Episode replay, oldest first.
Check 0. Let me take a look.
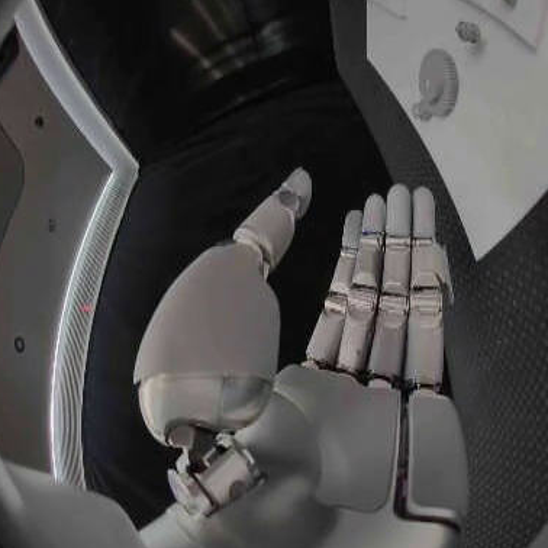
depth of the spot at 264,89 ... 98.2 centimeters
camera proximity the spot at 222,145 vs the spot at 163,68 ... The spot at 163,68
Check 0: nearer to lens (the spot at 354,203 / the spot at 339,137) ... The spot at 354,203
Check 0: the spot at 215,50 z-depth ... 71.3 centimeters
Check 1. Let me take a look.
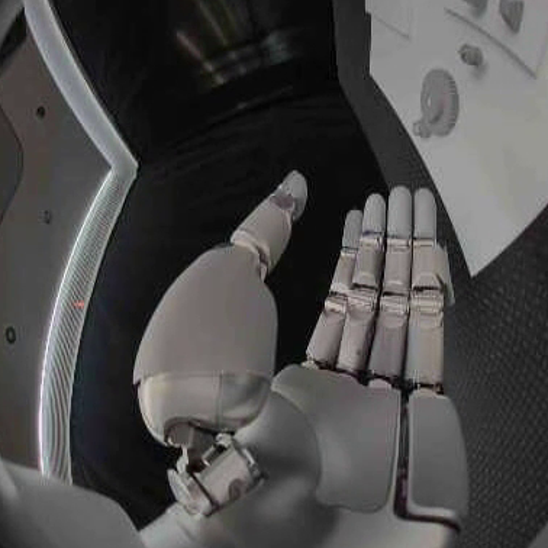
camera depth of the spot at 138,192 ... 119.3 centimeters
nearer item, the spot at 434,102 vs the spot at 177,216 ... The spot at 434,102
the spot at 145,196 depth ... 116.1 centimeters
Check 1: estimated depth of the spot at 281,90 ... 98.0 centimeters
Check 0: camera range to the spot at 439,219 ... 19.3 centimeters
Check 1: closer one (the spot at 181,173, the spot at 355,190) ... The spot at 355,190
